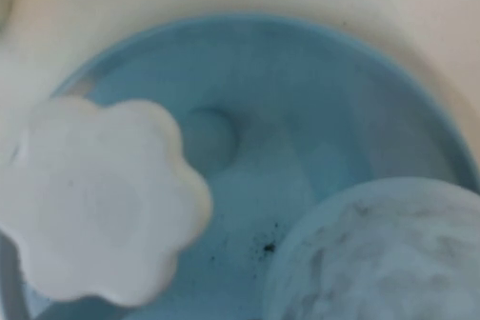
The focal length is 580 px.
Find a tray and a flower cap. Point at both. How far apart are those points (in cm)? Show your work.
Tray: pixel (293, 75), depth: about 20.9 cm
Flower cap: pixel (99, 204), depth: about 8.6 cm
Difference in the image plane: about 6.6 cm
Depth difference = 20.9 - 8.6 = 12.3 cm
Total distance = sqrt(difference in the image plane^2 + depth difference^2) = sqrt(6.6^2 + 12.3^2) = 14.0 cm
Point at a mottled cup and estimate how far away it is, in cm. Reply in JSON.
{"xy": [389, 294], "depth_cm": 9.0}
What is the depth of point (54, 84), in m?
0.229
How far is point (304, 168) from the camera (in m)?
0.214
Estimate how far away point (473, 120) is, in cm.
20.6
